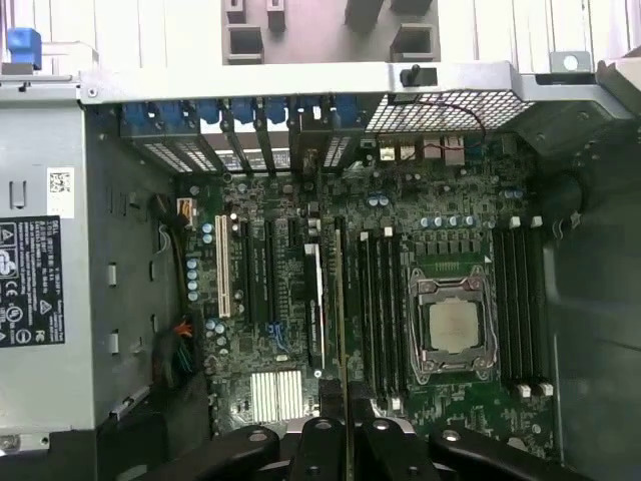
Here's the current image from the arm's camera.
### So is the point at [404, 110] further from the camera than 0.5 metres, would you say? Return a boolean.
false

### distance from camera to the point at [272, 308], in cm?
34.3

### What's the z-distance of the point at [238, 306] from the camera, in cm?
34.6

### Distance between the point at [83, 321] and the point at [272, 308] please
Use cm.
16.6

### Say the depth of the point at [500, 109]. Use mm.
283

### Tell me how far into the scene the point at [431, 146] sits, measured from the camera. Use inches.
13.1

